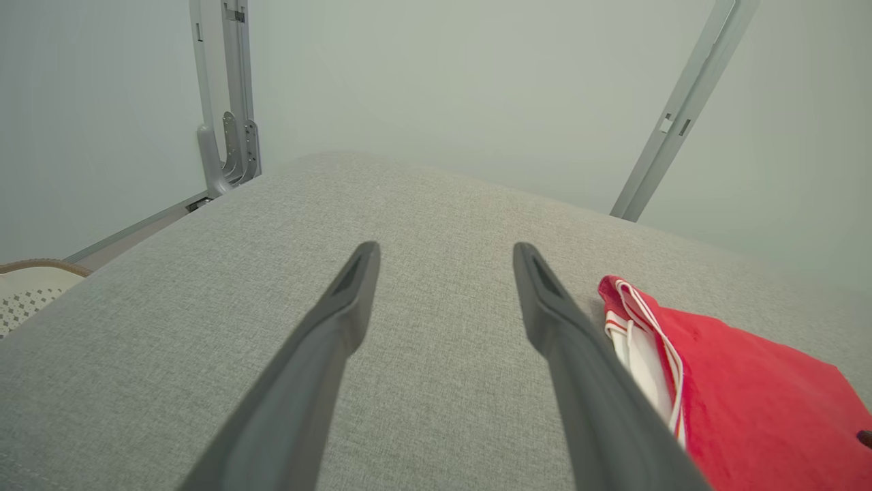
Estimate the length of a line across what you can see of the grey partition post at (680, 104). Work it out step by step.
Physical size ≈ 6.2 cm
Endpoints: (669, 99), (698, 114)
Size in the image = √((698 − 669)² + (114 − 99)²) = 33 px
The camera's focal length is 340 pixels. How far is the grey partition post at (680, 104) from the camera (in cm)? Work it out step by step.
Distance from the camera = focal length × physical size / size in the image = 340 × 6.2 / 33 = 63.9 cm
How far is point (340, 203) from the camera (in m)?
0.359
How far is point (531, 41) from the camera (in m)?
0.641
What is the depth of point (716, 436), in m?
0.207
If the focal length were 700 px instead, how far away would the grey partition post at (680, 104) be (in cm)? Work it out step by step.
Distance from the camera = focal length × physical size / size in the image = 700 × 6.2 / 33 = 131.5 cm
